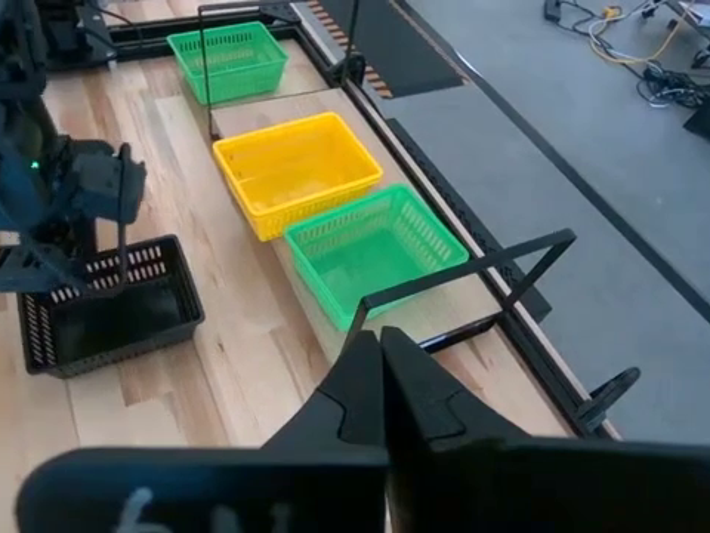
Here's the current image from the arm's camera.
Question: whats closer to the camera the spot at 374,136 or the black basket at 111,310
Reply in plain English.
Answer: The black basket at 111,310.

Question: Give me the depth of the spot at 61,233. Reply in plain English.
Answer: 376 millimetres or so.

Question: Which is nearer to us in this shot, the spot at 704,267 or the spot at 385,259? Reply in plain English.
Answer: The nearer one is the spot at 385,259.

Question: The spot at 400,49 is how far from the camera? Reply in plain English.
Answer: 2519 millimetres or so.

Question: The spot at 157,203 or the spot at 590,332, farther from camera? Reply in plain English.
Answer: The spot at 590,332, by depth.

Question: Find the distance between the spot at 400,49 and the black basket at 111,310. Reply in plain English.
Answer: About 2395 millimetres apart.

